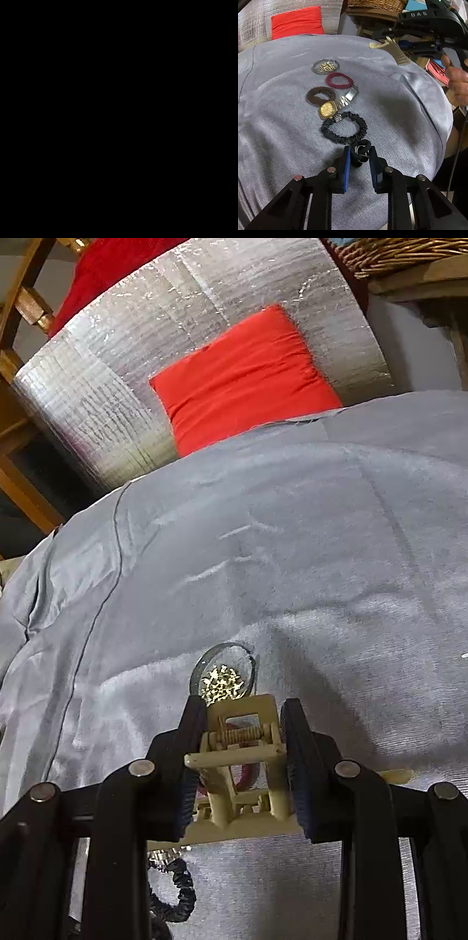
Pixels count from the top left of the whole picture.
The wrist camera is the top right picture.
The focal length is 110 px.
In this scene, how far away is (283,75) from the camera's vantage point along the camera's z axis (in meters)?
0.214

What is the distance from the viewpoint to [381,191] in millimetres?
57

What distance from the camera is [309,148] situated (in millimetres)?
124

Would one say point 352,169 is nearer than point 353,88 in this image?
Yes

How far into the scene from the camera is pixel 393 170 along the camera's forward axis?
67mm

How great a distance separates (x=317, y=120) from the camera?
0.495ft

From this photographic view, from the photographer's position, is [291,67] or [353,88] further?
[291,67]

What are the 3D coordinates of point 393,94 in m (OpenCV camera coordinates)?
(0.081, -0.042, 0.207)

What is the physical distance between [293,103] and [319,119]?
0.201ft

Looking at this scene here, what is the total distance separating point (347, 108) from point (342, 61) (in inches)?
6.39

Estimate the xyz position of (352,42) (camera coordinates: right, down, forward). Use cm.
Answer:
(-0.5, -32.8, 41.3)

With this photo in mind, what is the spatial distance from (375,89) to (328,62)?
14.0 centimetres

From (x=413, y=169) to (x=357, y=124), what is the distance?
111 mm

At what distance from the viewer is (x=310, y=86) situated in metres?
0.194

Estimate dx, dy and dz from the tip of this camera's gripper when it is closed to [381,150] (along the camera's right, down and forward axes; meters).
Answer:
(0.032, 0.006, 0.009)

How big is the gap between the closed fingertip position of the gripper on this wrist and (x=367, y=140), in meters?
0.017

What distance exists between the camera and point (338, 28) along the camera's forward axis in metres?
0.827

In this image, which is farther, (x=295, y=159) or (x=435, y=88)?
(x=435, y=88)

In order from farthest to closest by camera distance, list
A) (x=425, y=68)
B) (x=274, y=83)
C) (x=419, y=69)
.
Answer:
(x=425, y=68) → (x=419, y=69) → (x=274, y=83)

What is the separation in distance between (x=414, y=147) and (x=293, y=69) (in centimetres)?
31.7

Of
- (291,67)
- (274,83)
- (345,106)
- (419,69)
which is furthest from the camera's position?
(419,69)

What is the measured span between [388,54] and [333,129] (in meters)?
0.410

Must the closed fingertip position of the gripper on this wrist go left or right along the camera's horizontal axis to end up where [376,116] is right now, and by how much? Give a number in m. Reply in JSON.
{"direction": "right", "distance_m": 0.032}

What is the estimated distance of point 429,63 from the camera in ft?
2.662

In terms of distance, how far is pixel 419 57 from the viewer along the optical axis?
21.15 inches

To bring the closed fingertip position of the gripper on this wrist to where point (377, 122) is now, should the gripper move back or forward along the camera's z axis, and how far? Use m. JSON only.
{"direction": "forward", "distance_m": 0.035}

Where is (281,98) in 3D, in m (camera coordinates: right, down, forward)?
(-0.135, -0.034, 0.172)
